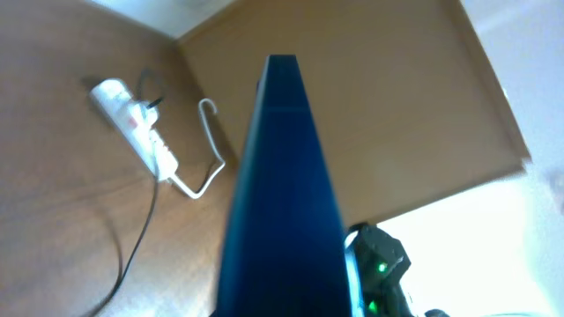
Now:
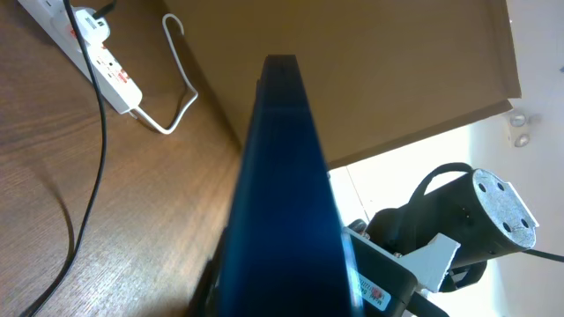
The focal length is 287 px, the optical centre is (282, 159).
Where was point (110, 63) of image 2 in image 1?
[155, 140]
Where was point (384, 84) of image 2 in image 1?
[394, 152]
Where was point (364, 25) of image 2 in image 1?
[370, 102]
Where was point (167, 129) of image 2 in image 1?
[196, 194]
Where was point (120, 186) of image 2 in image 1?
[152, 241]
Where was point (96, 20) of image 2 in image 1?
[149, 109]
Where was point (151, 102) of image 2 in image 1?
[184, 171]
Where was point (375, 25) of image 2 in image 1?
[381, 101]
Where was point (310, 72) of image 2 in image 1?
[325, 143]
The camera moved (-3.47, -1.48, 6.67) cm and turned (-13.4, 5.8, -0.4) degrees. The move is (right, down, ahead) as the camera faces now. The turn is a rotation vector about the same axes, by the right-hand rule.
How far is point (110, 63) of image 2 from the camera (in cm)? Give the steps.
In image 1: (155, 140)
Lens distortion: small
Corrected for the turn = (155, 140) rotated by (13.4, -5.8, 0.4) degrees = (112, 66)
Disparity in y = 66 - 63 = 3 px, too small to triangulate
Estimated depth ≈ 45.1 cm
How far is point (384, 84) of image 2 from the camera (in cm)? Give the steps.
In image 1: (394, 152)
Lens distortion: small
Corrected for the turn = (394, 152) rotated by (13.4, -5.8, 0.4) degrees = (365, 85)
Disparity in x = 365 - 384 = -19 px
Pixels from centre = 365 - 282 = 83 px
Depth = (focal length × move right - pixels from centre × move ahead) / disparity = (287 × (-3.47) - 83 × 6.67) / (-19) = (-995.89 - 553.61) / (-19) = -1549.5 / (-19) = 81.6 cm
